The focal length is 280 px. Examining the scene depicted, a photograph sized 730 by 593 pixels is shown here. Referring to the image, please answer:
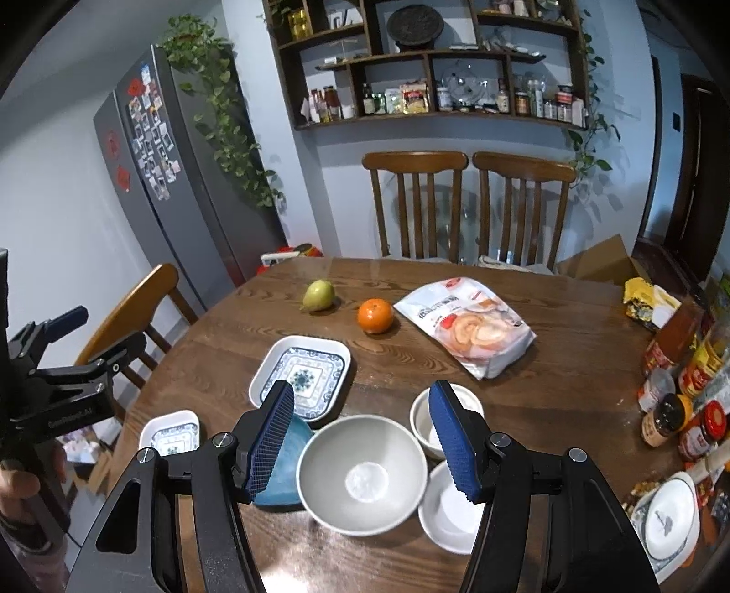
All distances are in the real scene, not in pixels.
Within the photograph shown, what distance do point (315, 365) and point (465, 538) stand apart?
13.32 inches

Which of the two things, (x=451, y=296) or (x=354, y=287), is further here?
(x=354, y=287)

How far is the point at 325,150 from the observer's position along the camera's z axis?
1.283m

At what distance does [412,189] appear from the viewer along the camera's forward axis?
1.149 m

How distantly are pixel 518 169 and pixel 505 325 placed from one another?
2.853 ft

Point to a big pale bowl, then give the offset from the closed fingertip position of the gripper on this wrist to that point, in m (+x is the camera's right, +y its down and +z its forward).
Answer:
[362,475], offset (0.000, 0.162, 0.175)

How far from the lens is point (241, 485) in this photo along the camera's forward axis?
0.066 m

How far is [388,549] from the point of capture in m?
0.234

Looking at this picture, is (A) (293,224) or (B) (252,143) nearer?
(B) (252,143)

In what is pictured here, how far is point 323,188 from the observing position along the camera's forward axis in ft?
4.648

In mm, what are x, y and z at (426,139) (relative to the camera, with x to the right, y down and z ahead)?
(295, -789, 1086)

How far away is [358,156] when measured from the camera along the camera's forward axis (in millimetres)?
1255

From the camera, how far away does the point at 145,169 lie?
3.034 feet

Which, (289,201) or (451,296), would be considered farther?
(289,201)

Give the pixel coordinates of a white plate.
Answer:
(670, 516)

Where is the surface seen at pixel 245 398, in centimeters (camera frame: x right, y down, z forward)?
(-19.3, 14.2, 42.4)

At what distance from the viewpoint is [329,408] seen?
1.251 ft

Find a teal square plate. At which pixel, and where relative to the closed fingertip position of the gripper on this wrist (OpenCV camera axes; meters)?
(285,460), offset (-0.105, 0.163, 0.203)

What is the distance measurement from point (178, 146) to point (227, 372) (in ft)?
3.288

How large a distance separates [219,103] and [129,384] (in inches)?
71.21
